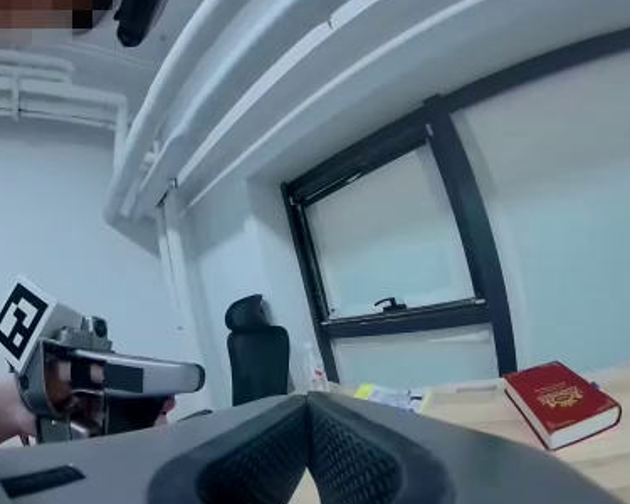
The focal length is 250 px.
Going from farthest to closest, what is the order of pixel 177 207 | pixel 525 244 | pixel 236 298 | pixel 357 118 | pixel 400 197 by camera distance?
pixel 177 207, pixel 236 298, pixel 400 197, pixel 357 118, pixel 525 244

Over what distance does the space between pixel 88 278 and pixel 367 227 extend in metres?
1.797

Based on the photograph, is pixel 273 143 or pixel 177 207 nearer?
pixel 273 143

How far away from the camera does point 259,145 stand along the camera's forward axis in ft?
4.129

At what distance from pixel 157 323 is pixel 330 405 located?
6.234 ft

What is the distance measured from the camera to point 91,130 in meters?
1.544

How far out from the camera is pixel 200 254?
1708 millimetres

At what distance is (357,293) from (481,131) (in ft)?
3.209

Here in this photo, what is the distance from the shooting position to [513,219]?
2.856 ft

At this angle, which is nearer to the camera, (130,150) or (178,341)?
(130,150)

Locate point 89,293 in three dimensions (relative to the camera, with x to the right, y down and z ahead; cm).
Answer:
(-147.8, 25.3, 131.2)

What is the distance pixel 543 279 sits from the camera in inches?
31.44

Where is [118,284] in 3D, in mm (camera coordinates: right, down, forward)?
(-1350, 211, 1463)

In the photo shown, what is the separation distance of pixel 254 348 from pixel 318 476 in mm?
1238

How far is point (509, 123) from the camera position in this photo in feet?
2.762

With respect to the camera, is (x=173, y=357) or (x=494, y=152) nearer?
(x=494, y=152)

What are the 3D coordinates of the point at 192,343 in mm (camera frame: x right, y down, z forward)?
(-792, 586, 1470)

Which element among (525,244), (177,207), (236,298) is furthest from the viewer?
(177,207)

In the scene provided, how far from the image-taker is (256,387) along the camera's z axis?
1132mm

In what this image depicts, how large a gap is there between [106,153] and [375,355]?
7.988ft

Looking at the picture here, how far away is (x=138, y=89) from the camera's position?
169.2 cm

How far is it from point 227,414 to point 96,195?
85.96 inches

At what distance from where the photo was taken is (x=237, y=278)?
56.22 inches
